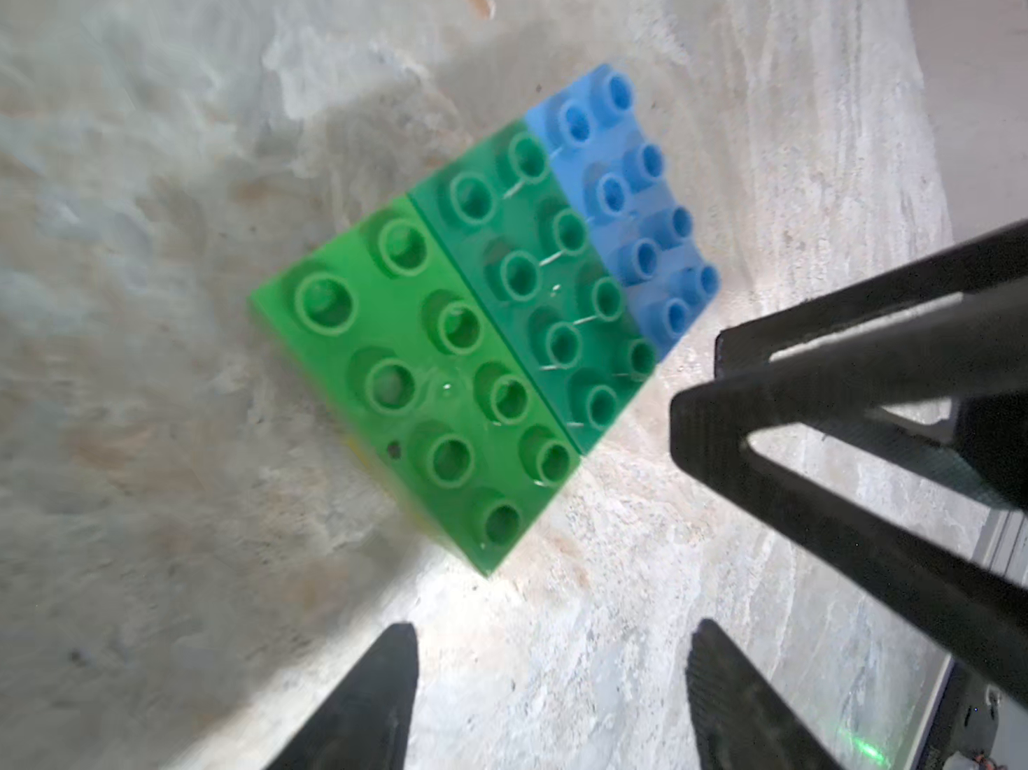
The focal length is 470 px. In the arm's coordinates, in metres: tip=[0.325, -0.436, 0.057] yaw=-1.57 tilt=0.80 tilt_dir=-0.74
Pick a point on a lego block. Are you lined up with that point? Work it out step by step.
Lego block: at (483, 338)
Going straight down, the gripper lands at: (473, 581)
Offset right in the image ≈ -0.011 m (measured parallel to the ground, though from here the point appears right of the landing spot)
Offset up in the image ≈ 0.058 m
Image right, in the arm's axes = (cos(yaw), sin(yaw)) = (cos(-1.57), sin(-1.57)) = (0.001, -1.000)
Image up, in the arm's axes = (-sin(yaw), cos(yaw)) = (1.000, 0.001)
Move = offset right × image right + offset up × image up = -0.011 × (0.001, -1.000) + 0.058 × (1.000, 0.001) = (0.058, 0.011) m
Goal = tip + move = (0.325, -0.436) + (0.058, 0.011) = (0.383, -0.425) m
Length of the move = √(0.058² + 0.011²) = 0.059 m
Lined up (within 0.02 m)? 0.059 ≥ 0.02, so no
